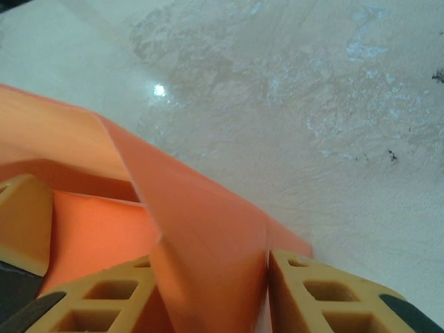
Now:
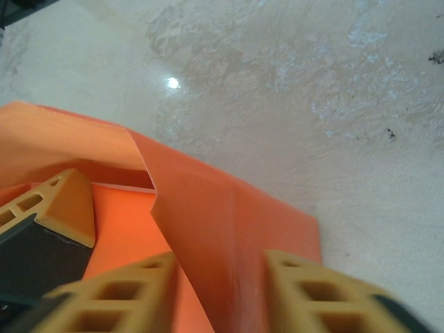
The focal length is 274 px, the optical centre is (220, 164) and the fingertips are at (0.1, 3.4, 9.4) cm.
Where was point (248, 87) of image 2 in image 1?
[237, 99]
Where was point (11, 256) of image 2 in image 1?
out of view
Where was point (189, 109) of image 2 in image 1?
[173, 120]
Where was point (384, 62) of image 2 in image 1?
[385, 79]
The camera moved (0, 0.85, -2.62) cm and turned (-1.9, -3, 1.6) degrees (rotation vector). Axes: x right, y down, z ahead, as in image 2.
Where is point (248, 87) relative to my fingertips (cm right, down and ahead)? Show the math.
In image 1: (237, 99)
Lens distortion: small
Without the rotation = (237, 99) rotated by (1.9, 3, -1.6) degrees = (250, 88)
Disparity in x = 250 - 248 = 2 px, too small to triangulate
Depth: about 29.8 cm
Right of the camera = (x - centre x) * depth / focal length = (248 - 220) * 29.8 / 274 = 3.0 cm
Down from the camera = (y - centre y) * depth / focal length = (87 - 164) * 29.8 / 274 = -8.4 cm
Offset = (right, down, depth) - fingertips = (3.0, -8.4, 29.8) - (0.1, 3.4, 9.4) = (2.9, -11.8, 20.4) cm
Between the fingers? no
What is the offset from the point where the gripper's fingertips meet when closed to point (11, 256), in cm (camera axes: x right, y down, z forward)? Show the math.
In image 1: out of view, so can't triangulate
Depth: about 11.1 cm
Right of the camera = (x - centre x) * depth / focal length = (11 - 220) * 11.1 / 274 = -8.5 cm
Down from the camera = (y - centre y) * depth / focal length = (256 - 164) * 11.1 / 274 = 3.7 cm
Offset = (right, down, depth) - fingertips = (-8.5, 3.7, 11.1) - (0.1, 3.4, 9.4) = (-8.6, 0.3, 1.7) cm
Between the fingers? no
